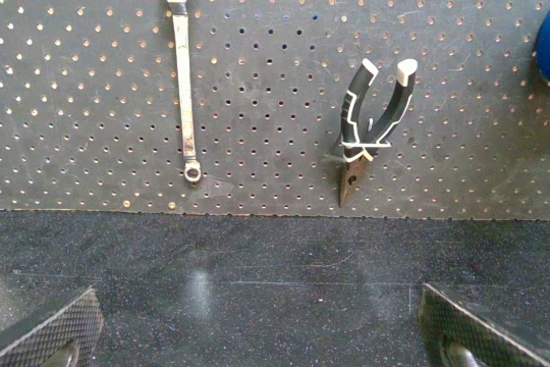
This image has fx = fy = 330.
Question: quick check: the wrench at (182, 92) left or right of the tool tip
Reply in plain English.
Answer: To center on the wrench at (182, 92), the arm must translate left.

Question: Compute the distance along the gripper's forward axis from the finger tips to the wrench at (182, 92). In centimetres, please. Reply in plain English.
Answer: Measured along the approach axis, the fingertips are short of the wrench at (182, 92) by 24.8 cm.

